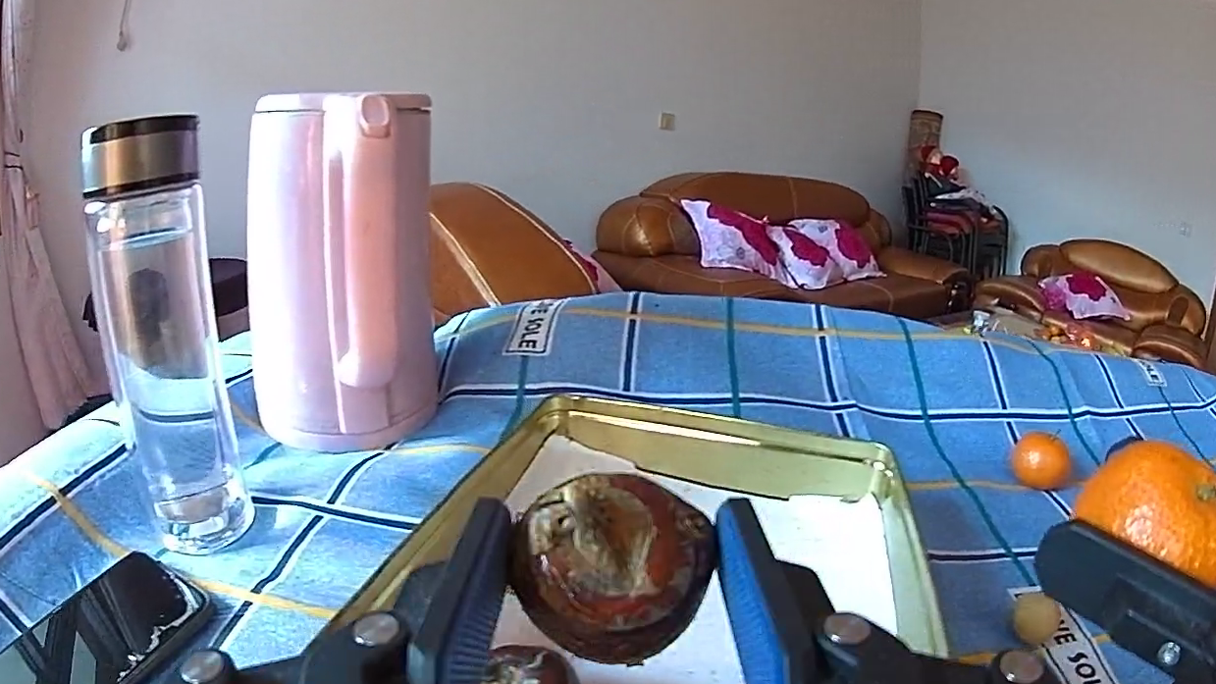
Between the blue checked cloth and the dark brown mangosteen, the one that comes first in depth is the dark brown mangosteen.
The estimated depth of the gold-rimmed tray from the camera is twenty-two centimetres.
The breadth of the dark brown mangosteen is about four centimetres.
